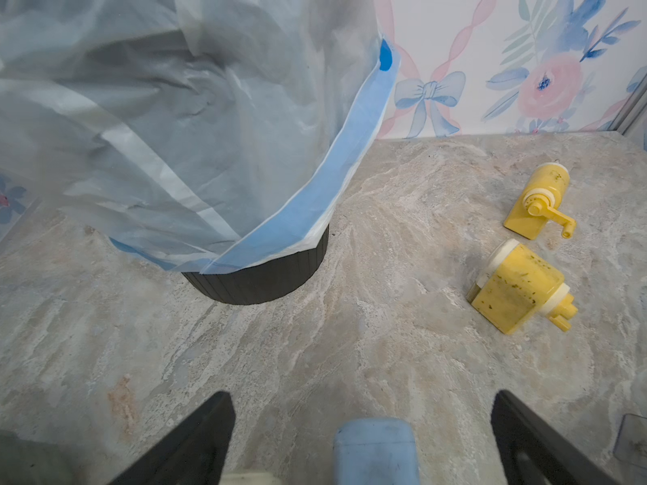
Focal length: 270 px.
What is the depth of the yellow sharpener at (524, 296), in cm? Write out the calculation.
Physical size ≈ 11.2 cm
Opposite edges: (484, 267), (569, 329)
Size in the image = √((569 − 484)² + (329 − 267)²) = 105 px
Depth = focal length × physical size / size in the image = 270 × 11.2 / 105 = 28.8 cm
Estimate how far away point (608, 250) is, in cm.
40.1
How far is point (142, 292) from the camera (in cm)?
31.4
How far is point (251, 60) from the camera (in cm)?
12.5
